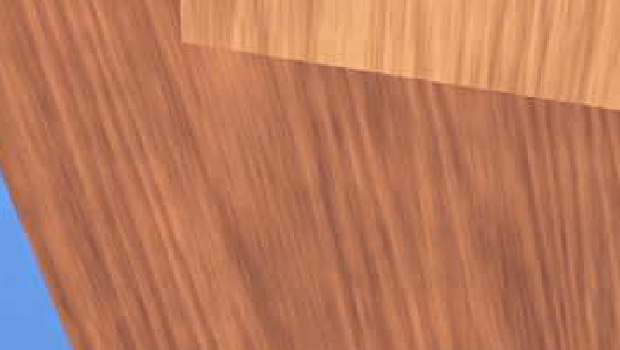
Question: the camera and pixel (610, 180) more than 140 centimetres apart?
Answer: no

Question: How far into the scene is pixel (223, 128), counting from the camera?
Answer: Roughly 64.8 centimetres from the viewpoint.

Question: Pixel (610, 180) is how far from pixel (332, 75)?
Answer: Around 15.4 centimetres, point to point.

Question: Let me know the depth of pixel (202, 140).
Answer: Roughly 65.7 centimetres from the viewpoint.

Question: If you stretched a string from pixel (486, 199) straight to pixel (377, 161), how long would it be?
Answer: That's roughly 6.2 centimetres.

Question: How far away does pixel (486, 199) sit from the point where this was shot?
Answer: Around 62.5 centimetres.

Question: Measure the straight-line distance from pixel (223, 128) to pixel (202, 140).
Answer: Just about 1.6 centimetres.

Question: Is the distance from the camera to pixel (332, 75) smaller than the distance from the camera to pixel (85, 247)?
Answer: yes

